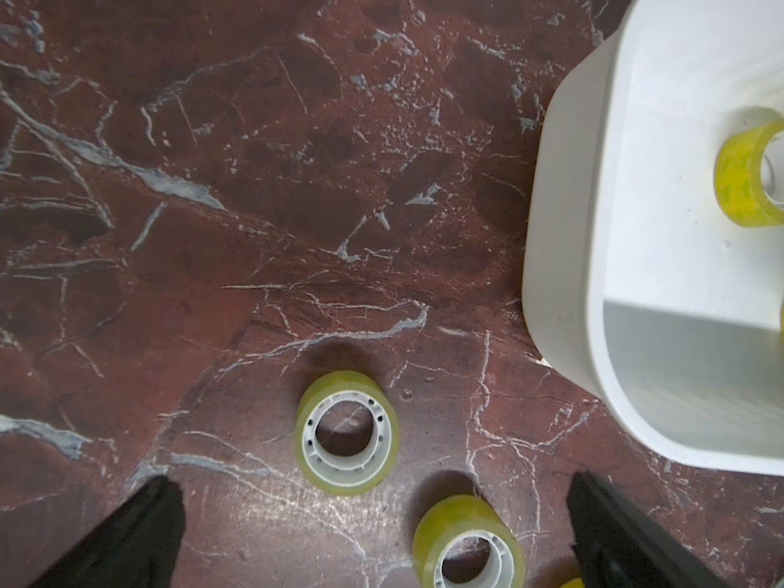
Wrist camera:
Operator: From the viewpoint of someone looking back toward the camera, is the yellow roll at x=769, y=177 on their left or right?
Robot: Left.
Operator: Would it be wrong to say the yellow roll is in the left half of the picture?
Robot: Yes.
